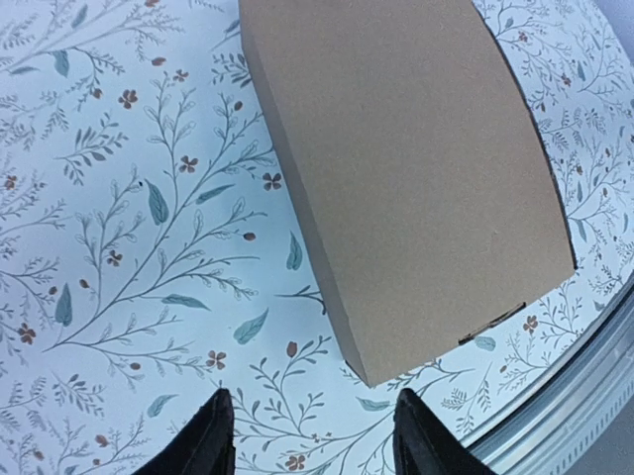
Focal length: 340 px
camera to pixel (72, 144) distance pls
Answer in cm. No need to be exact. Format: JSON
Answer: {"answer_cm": 22}
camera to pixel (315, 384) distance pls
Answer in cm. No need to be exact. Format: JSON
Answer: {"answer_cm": 23}
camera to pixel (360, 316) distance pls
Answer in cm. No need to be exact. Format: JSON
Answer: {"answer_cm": 18}
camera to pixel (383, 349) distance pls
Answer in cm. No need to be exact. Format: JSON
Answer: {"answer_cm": 18}
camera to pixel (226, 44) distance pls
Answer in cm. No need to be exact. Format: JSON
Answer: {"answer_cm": 24}
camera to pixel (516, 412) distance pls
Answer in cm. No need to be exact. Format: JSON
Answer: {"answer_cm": 25}
